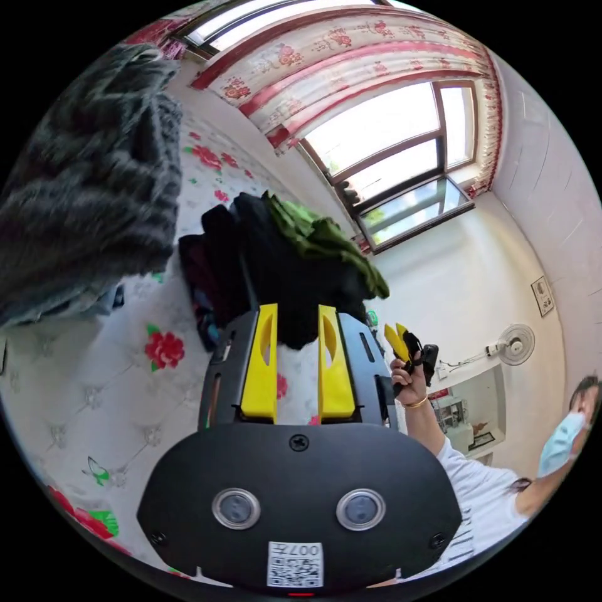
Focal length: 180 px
Q: Estimate the distance between the camera and pixel (380, 237). Give it in centimetres. A rough figure will do.
A: 214 cm
Q: closer one? pixel (330, 204) / pixel (324, 282)
A: pixel (324, 282)
Q: pixel (359, 239) vs pixel (283, 299), which is further away
A: pixel (359, 239)
Q: Depth to pixel (160, 397), please. Give it in centimetres. A rough figure will do.
A: 24 cm
Q: Please report the distance between the lens and pixel (254, 287). Give it in centimetres. A rough figure will do.
A: 25 cm
